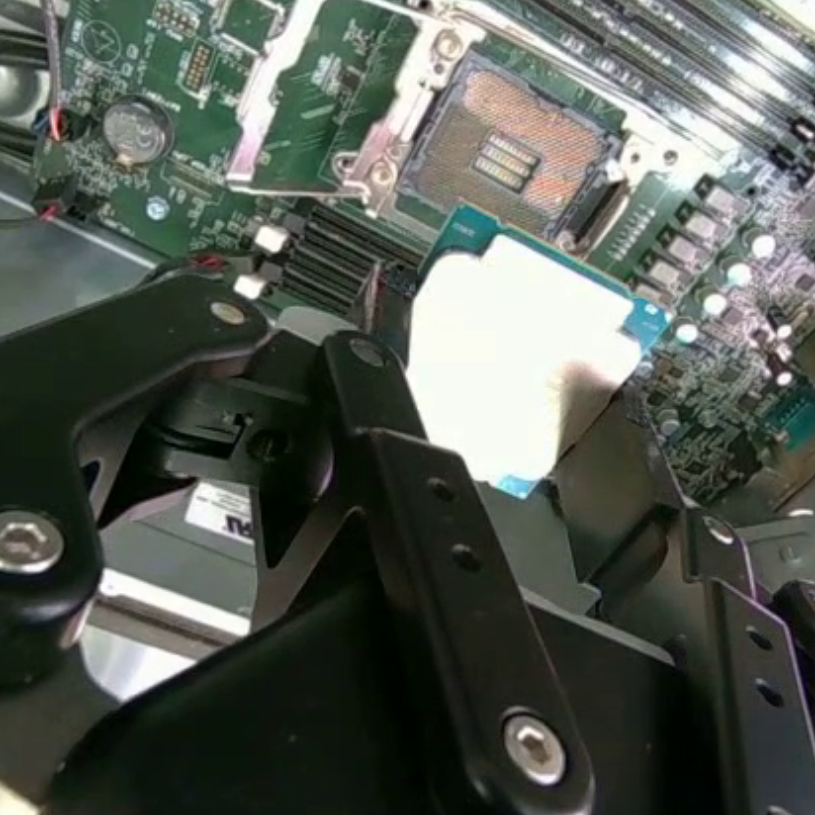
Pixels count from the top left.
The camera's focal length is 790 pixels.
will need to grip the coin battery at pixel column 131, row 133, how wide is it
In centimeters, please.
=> I'd estimate 2.2 centimeters.
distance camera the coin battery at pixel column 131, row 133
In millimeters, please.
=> About 258 millimeters from the camera.
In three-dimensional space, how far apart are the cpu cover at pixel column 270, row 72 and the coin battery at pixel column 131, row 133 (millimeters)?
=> About 83 millimeters, straight-line.
